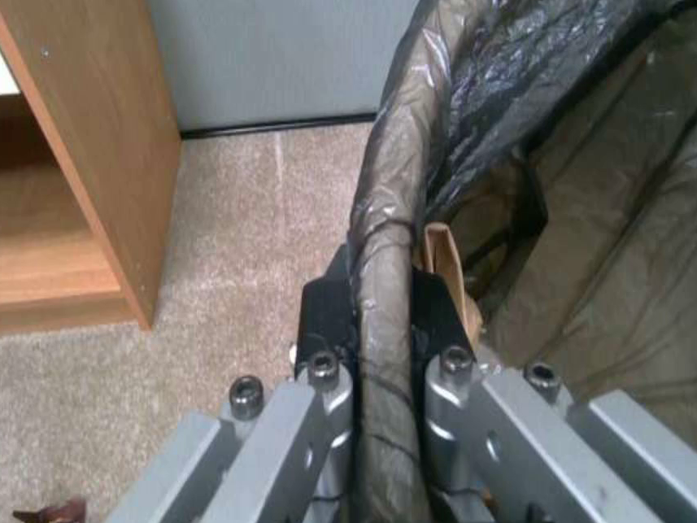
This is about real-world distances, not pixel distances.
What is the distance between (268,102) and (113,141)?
279 mm

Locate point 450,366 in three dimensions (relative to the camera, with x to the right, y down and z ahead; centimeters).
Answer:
(2.5, 1.9, 9.7)

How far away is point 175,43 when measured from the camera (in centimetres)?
60.7

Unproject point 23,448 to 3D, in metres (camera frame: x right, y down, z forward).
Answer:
(-0.404, 0.175, 0.483)

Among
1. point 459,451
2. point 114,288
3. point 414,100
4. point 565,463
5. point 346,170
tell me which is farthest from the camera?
point 346,170

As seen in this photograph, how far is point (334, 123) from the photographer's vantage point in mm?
737

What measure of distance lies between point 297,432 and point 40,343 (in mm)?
641

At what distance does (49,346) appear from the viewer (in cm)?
55.1

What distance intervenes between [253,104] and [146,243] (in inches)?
10.08

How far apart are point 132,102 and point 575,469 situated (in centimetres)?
59.0

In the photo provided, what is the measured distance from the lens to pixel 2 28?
1.018 ft

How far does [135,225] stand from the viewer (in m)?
0.53

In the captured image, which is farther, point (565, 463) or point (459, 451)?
point (459, 451)

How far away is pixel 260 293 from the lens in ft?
1.94

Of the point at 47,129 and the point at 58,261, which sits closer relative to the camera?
the point at 47,129

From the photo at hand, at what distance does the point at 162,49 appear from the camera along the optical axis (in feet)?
2.00

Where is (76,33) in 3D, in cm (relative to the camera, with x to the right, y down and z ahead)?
(-27.9, -17.5, 39.6)

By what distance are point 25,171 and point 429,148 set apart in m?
0.73

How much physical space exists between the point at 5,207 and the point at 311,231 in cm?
45.8

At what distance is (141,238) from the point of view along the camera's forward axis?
1.807 ft

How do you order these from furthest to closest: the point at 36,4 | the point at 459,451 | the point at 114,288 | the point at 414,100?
the point at 114,288 → the point at 36,4 → the point at 414,100 → the point at 459,451

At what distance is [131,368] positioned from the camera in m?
0.54

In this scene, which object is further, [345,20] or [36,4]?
[345,20]
